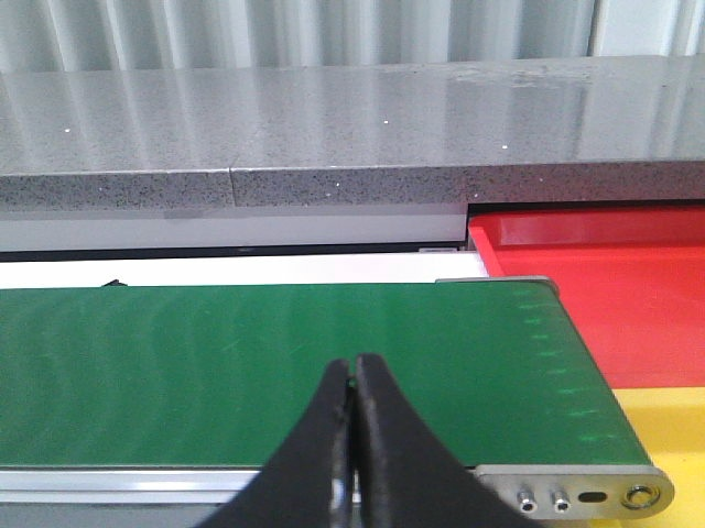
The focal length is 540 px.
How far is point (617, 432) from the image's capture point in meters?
0.242

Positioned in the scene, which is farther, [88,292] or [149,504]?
[88,292]

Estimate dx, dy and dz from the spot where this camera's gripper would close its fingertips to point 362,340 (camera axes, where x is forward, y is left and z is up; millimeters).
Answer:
(189, -5, -18)

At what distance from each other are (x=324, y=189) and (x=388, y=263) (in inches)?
3.76

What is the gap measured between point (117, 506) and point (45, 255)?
39.6 cm

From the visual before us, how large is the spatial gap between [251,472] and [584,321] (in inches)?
12.20

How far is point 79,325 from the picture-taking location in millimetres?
329

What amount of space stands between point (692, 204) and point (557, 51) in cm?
58.2

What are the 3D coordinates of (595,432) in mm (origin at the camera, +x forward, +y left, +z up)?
(241, -108, -80)

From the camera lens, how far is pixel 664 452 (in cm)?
31.5

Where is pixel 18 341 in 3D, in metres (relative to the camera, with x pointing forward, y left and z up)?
(0.317, 0.192, -0.052)

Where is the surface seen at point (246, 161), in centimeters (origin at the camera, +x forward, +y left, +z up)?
(52.1, 9.9, 8.6)

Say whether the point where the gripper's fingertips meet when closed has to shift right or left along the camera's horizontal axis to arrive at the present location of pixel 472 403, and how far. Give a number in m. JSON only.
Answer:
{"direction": "right", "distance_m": 0.055}

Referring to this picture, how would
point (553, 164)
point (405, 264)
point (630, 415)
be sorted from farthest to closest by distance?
1. point (405, 264)
2. point (553, 164)
3. point (630, 415)

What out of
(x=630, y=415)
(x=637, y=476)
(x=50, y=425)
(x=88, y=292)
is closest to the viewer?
(x=637, y=476)

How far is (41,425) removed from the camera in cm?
25.8

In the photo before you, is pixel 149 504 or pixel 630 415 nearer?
pixel 149 504

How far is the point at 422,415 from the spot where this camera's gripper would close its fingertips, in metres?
0.147

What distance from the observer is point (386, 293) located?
0.348 meters

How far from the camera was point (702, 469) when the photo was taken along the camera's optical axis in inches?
12.00

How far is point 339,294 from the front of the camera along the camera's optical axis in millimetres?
349

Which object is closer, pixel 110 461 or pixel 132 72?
pixel 110 461

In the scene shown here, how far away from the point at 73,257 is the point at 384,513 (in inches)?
22.63

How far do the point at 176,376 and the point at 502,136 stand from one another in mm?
417

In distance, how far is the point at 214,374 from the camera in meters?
0.285

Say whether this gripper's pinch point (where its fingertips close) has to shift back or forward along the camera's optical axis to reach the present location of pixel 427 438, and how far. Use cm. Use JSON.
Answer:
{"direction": "back", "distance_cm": 3.6}

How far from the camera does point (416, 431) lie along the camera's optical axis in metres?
0.082
